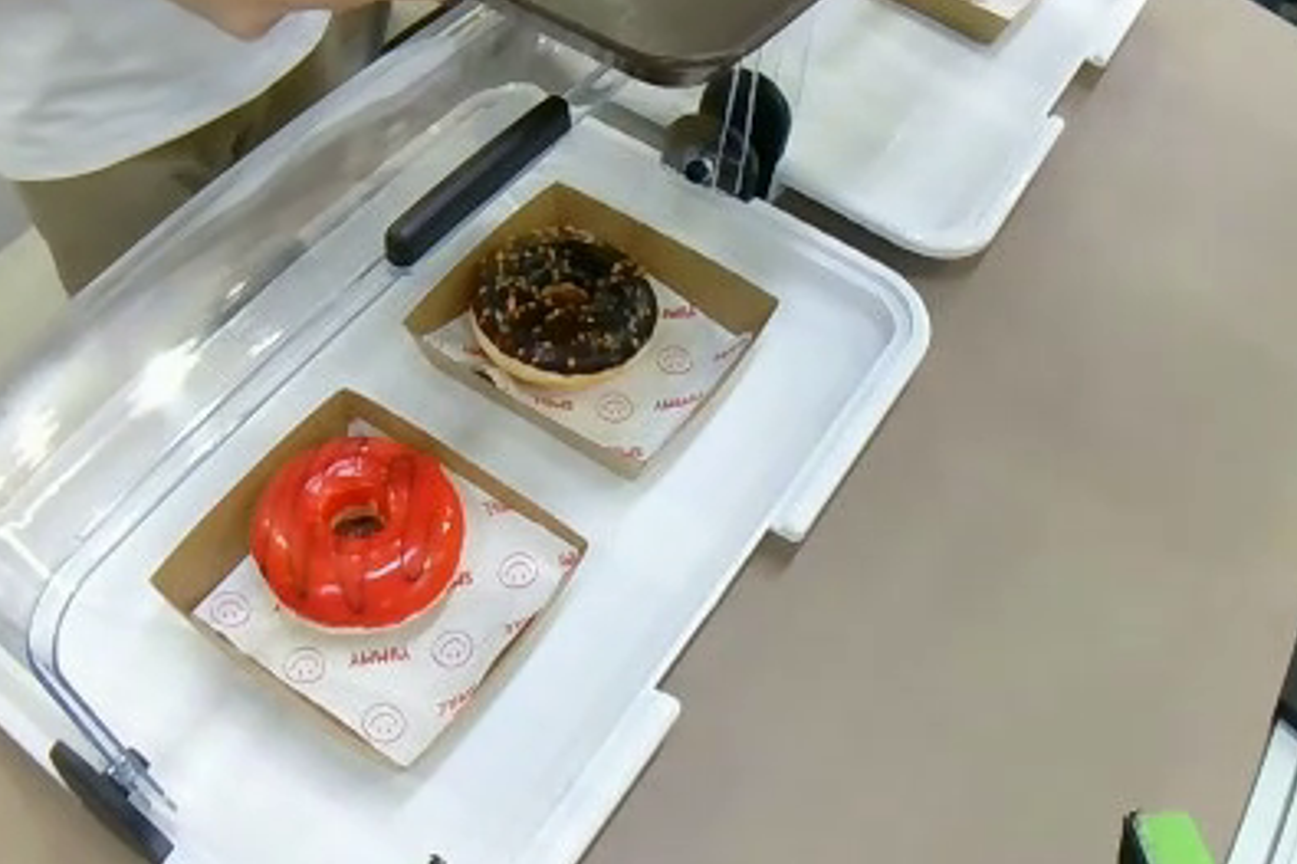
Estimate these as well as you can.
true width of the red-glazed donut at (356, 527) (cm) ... 9.0
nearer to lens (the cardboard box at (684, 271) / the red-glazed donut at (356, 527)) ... red-glazed donut
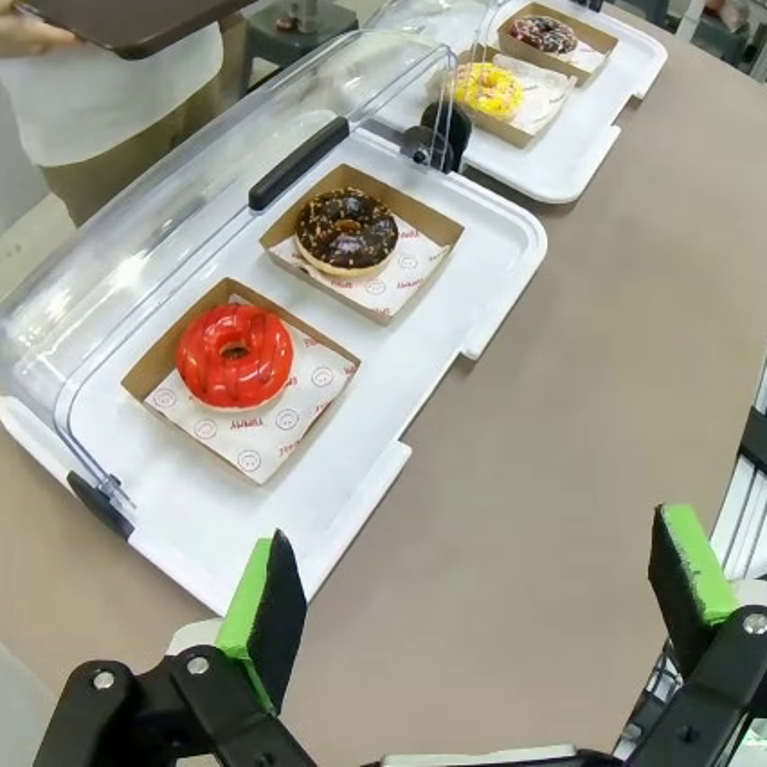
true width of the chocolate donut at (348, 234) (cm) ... 8.8
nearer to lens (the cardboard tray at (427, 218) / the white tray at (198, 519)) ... white tray
